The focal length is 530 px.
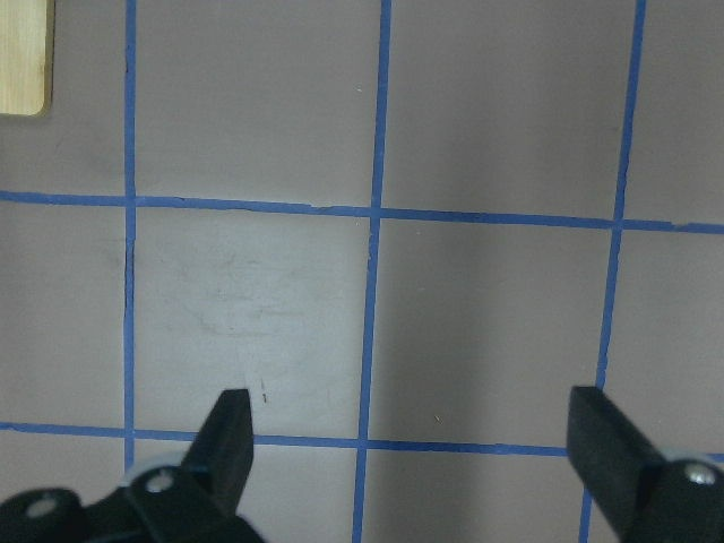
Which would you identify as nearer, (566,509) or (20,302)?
(20,302)

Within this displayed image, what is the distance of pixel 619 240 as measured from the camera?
0.520m

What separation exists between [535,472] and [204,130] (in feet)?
1.569

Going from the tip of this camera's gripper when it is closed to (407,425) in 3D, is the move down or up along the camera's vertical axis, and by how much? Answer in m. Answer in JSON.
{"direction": "down", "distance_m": 0.121}

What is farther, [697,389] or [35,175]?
[697,389]

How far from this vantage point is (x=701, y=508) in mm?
89

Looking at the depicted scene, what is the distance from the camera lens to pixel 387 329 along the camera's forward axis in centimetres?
52.9

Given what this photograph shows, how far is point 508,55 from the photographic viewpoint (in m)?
0.497

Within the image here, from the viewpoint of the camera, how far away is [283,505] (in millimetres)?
551

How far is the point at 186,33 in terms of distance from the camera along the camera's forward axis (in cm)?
49.2

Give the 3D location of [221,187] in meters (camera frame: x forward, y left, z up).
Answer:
(0.510, 0.145, 0.079)

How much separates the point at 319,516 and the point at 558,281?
345mm

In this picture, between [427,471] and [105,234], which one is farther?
[427,471]

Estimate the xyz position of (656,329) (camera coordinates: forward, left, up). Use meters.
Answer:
(0.532, -0.287, -0.061)

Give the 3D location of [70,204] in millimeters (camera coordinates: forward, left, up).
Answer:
(510, 291, 63)

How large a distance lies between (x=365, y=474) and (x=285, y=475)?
8.3 cm

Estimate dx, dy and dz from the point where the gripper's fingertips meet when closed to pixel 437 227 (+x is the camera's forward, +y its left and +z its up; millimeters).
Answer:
(358, -53, 79)

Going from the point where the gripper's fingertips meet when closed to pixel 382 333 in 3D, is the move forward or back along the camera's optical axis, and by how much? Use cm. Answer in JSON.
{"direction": "forward", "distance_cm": 37.0}

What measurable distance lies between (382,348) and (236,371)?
0.488ft

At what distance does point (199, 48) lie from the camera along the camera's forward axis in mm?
494

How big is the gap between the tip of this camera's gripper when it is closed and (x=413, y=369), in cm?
38.2

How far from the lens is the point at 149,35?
492 millimetres

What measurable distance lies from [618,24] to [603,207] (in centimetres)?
17.1

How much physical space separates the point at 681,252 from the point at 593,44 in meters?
0.220

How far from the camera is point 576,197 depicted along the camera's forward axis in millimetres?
515
